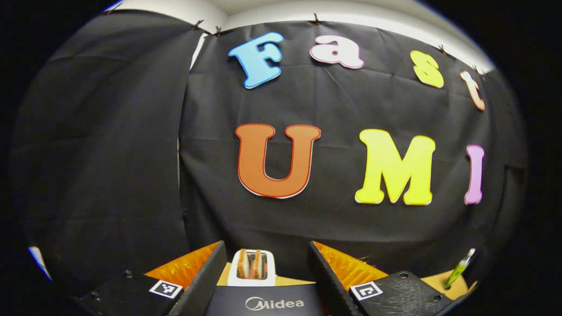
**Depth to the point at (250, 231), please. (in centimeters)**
Somewhere near 59.4 centimeters.

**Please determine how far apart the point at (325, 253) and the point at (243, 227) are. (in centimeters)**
The distance is about 55.2 centimeters.

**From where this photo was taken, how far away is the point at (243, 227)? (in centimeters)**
That's 60.0 centimeters.

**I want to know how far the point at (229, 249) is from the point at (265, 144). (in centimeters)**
Best guess: 52.5 centimeters.

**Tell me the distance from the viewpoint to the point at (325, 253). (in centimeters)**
It's about 12.2 centimeters away.

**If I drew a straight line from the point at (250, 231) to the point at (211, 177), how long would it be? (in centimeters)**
The distance is about 28.1 centimeters.

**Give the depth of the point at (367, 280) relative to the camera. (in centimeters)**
Approximately 7.2 centimeters.

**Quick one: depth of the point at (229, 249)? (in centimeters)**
Estimated at 63.1 centimeters.

